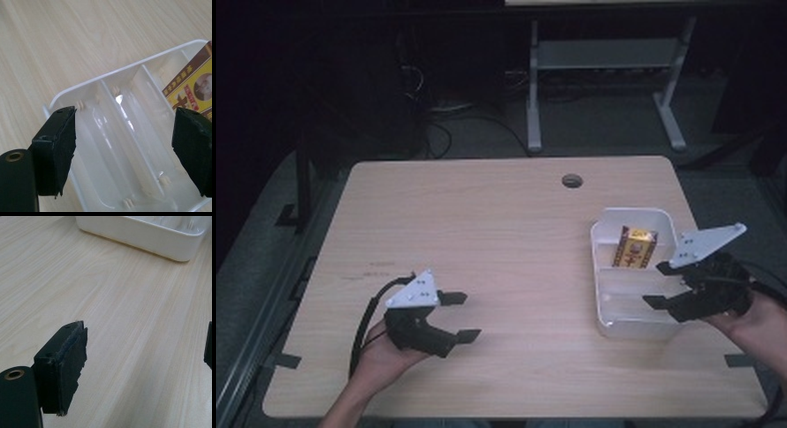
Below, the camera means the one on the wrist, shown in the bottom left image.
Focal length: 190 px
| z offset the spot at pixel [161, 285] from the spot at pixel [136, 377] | 80 mm. |
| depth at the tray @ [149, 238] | 283 mm. |
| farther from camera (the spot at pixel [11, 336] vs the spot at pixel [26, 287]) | The spot at pixel [26, 287]. |
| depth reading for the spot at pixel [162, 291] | 252 mm. |
